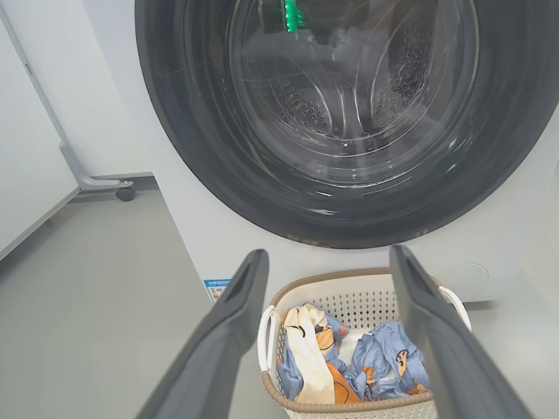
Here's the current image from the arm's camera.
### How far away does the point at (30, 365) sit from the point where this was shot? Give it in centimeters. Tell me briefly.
Relative to the camera, the point at (30, 365) sits at a depth of 65 cm.

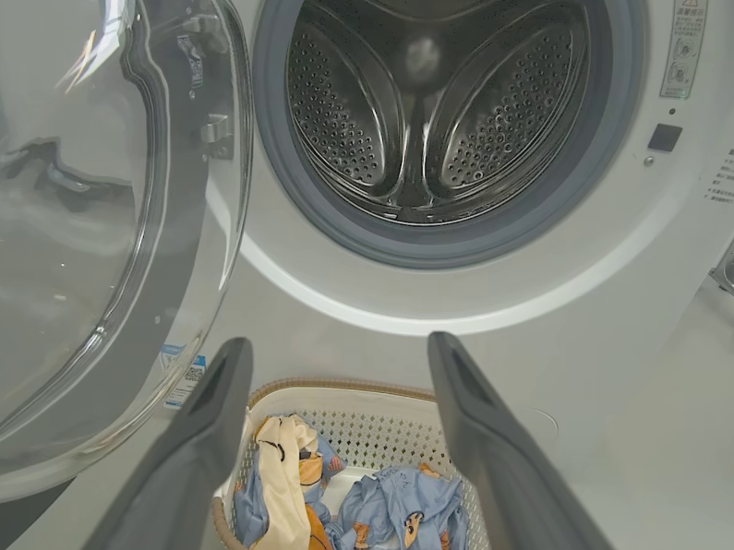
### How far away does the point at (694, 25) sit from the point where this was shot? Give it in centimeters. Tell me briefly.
Relative to the camera, the point at (694, 25) sits at a depth of 36 cm.

